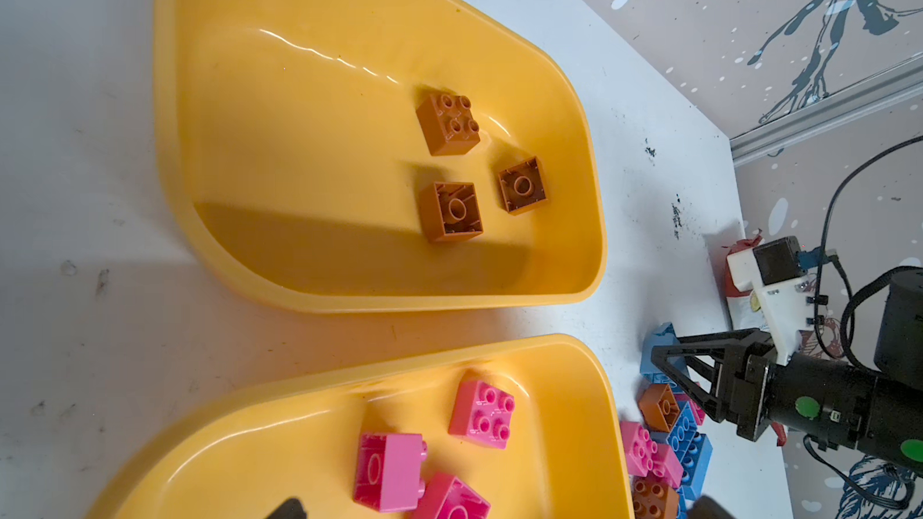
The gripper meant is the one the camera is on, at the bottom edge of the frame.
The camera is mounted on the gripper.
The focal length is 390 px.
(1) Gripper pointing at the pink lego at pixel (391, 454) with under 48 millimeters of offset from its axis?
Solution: no
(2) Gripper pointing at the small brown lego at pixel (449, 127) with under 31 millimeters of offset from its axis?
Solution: no
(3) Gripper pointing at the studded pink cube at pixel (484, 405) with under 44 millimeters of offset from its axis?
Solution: no
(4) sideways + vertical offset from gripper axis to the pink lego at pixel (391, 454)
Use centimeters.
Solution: In the gripper frame, pointing the fingers straight at the pink lego at pixel (391, 454) calls for a shift of 5 centimeters left and 6 centimeters down.
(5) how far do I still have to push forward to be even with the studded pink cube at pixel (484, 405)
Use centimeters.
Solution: It's 12 centimeters.
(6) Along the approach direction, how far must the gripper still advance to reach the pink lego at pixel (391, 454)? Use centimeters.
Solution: About 7 centimeters.
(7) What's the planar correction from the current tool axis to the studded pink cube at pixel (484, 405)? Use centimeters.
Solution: Move the gripper 1 centimeter left and 8 centimeters down.
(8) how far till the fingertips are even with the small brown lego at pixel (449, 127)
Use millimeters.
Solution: It's 210 millimeters.
